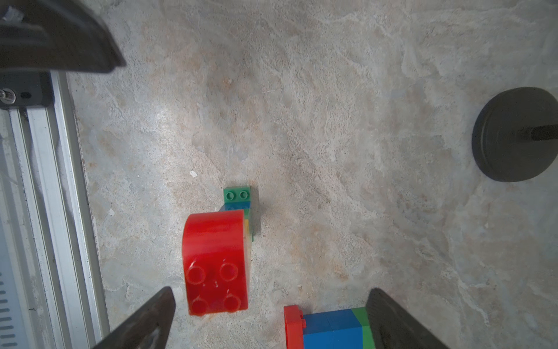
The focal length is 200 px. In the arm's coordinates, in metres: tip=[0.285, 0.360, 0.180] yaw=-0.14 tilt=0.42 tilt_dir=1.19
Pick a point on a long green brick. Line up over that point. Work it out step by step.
Long green brick: pixel (359, 311)
Going straight down, the gripper lands at: (259, 215)
Gap right in the image ≈ 0.140 m
Gap up in the image ≈ -0.127 m
Image right, in the arm's axes = (cos(yaw), sin(yaw)) = (cos(-0.14), sin(-0.14)) = (0.990, -0.140)
Image up, in the arm's axes = (-sin(yaw), cos(yaw)) = (0.140, 0.990)
Move = gap right × image right + gap up × image up = 0.140 × (0.990, -0.140) + (-0.127) × (0.140, 0.990) = (0.121, -0.145) m
Goal = tip + move = (0.285, 0.360) + (0.121, -0.145) = (0.406, 0.215) m
Distance to move = √(0.121² + (-0.145)²) = 0.189 m
Lined up to begin with (within 0.02 m)? 0.189 ≥ 0.02, so no
